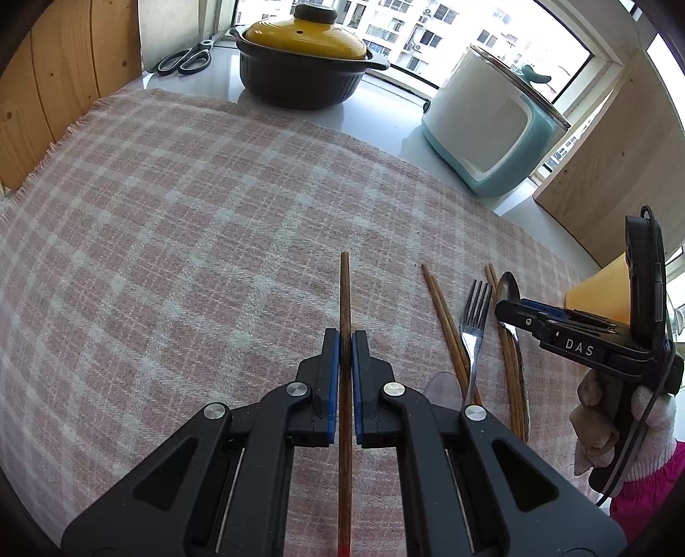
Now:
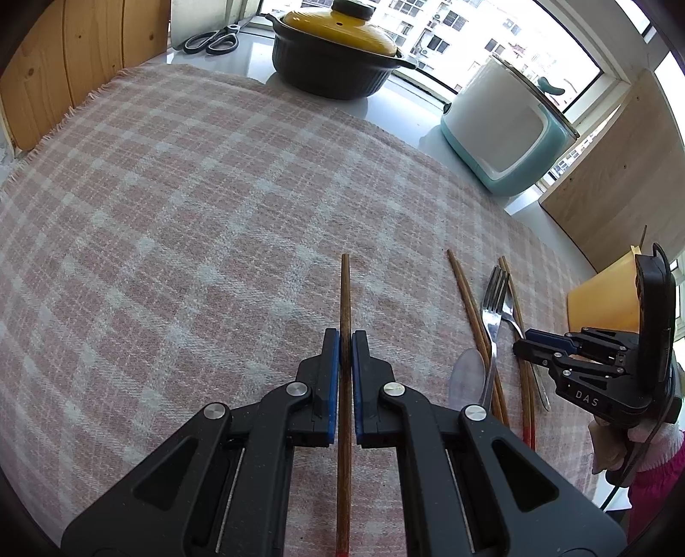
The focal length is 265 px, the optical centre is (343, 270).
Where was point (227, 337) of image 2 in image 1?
[192, 369]
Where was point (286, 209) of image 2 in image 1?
[245, 238]
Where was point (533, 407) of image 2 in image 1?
[521, 421]
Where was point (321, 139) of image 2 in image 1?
[285, 157]
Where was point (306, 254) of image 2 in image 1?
[264, 283]
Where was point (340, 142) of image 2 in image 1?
[305, 157]
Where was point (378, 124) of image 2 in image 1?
[349, 133]
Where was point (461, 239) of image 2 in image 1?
[439, 251]
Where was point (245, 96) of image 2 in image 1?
[211, 118]
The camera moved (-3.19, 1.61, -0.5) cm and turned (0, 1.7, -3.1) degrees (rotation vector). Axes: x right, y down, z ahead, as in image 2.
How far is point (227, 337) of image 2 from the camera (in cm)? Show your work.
In image 1: (192, 369)
Lens distortion: too large to triangulate
Estimated depth ≈ 12.9 cm
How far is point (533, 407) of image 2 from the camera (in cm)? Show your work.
In image 1: (521, 421)
Lens distortion: too large to triangulate
Estimated depth ≈ 17.8 cm
